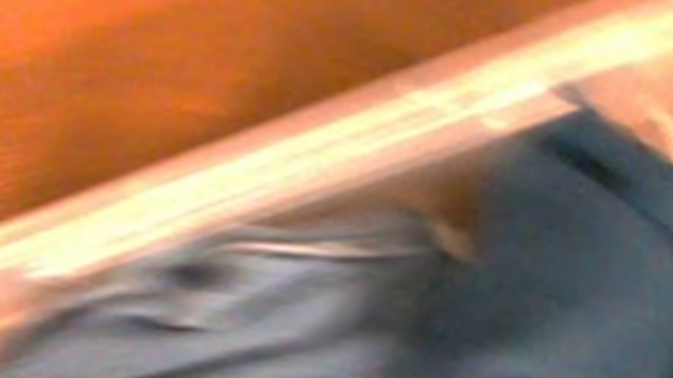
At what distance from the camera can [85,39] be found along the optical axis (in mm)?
338

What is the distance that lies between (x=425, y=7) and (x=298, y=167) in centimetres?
10.1

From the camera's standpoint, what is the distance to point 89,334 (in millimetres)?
240

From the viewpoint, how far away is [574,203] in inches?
9.23

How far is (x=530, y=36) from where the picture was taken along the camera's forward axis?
342 millimetres

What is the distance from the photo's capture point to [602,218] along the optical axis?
9.07 inches

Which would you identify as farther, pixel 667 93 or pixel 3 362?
pixel 667 93

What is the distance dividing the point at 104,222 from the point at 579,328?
8.59 inches

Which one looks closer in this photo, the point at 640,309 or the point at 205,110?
the point at 640,309

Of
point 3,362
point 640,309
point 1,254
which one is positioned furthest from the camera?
point 1,254

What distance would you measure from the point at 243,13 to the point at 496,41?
12.5cm

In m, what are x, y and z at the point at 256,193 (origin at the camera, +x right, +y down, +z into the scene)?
(-0.039, 0.002, 0.329)

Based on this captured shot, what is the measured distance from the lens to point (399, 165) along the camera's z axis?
0.332m

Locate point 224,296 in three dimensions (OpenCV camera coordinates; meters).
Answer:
(-0.041, 0.039, 0.244)

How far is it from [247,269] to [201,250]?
19 millimetres

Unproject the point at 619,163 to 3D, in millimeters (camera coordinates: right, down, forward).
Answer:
(95, -8, 237)

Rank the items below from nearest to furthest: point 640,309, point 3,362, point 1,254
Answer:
point 640,309 → point 3,362 → point 1,254

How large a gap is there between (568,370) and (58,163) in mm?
248

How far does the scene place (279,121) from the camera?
13.17 inches

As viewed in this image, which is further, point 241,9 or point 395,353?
point 241,9

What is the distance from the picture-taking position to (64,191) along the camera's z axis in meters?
0.328

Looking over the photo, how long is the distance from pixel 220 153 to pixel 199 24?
6.6 cm

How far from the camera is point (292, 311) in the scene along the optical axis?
0.806 ft
